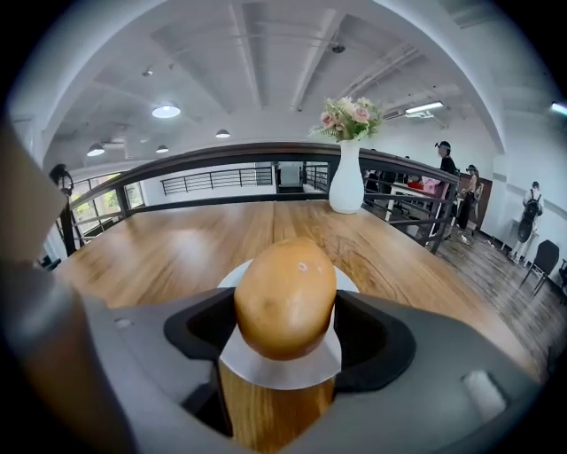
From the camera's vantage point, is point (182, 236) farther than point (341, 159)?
No

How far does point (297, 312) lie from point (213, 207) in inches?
19.18

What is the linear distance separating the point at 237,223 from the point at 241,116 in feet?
18.72

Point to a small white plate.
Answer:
(280, 367)

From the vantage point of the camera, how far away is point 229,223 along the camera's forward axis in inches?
12.64

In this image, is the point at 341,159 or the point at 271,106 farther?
the point at 271,106

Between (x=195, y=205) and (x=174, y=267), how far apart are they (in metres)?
0.50

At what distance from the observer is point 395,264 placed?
0.17 metres

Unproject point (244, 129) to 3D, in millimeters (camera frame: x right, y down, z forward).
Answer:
(-1526, -3611, 4296)

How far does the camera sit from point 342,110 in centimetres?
24.0

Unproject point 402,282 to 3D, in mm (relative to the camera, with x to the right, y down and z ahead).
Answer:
(159, 77, 138)

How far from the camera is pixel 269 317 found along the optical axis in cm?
6.0

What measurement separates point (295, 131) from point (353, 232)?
18.083ft

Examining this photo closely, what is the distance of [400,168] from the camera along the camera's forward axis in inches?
22.37

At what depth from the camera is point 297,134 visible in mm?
4501

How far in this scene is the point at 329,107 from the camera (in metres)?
0.27

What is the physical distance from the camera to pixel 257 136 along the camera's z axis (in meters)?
4.46
